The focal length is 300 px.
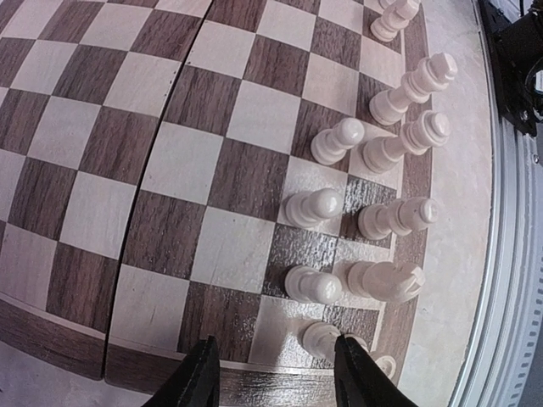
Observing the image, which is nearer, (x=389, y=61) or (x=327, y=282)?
(x=327, y=282)

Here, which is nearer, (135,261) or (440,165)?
(135,261)

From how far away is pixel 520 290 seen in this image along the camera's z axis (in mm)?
199

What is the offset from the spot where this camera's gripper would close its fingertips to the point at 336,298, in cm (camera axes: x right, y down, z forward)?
(2.1, -1.8, 0.6)

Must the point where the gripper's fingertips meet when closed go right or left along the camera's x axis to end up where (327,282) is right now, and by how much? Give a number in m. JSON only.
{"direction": "right", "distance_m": 0.017}

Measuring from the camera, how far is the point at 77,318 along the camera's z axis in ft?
0.321

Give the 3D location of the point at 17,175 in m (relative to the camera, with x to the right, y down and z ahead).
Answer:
(-0.113, -0.012, 0.099)

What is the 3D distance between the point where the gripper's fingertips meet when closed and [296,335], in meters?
0.029

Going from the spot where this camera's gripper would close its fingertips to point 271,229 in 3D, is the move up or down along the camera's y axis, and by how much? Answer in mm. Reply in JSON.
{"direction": "up", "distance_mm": 40}

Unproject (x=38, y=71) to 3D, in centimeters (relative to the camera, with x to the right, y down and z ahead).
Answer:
(-11.6, -6.5, 10.6)

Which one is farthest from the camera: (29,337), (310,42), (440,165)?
(440,165)

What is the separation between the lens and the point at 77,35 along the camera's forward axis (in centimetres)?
11.3

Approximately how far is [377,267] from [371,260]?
2.2cm

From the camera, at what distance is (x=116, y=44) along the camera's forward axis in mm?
118

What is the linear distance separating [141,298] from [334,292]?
0.074 m

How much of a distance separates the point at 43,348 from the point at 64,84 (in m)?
0.119

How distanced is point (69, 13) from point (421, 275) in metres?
0.210

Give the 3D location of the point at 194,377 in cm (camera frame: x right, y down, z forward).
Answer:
(-2.1, 4.8, 7.1)

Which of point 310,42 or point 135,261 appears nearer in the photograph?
point 135,261

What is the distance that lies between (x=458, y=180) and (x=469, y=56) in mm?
147

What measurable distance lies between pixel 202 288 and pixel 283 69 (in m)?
0.108

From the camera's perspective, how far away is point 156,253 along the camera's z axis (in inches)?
4.37

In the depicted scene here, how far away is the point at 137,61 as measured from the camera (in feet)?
0.392

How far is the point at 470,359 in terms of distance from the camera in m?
0.175

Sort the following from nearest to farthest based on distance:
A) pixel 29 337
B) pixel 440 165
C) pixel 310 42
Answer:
1. pixel 29 337
2. pixel 310 42
3. pixel 440 165

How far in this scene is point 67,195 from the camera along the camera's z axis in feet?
0.342

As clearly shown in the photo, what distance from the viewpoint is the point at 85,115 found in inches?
4.35
